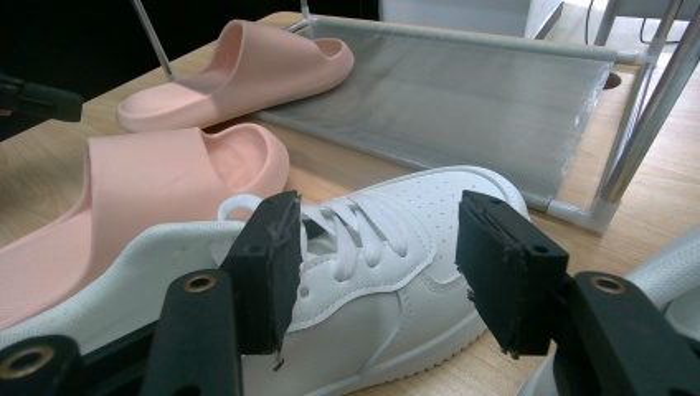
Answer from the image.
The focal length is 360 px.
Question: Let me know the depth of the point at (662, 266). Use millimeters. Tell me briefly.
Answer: 119 mm, roughly.

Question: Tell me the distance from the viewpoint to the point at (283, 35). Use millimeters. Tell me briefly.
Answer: Somewhere near 376 mm.

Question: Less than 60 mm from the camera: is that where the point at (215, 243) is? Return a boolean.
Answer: false

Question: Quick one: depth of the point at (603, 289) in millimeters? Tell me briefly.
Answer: Estimated at 66 mm.

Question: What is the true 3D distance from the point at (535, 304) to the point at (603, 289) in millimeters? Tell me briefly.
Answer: Around 12 mm, point to point.

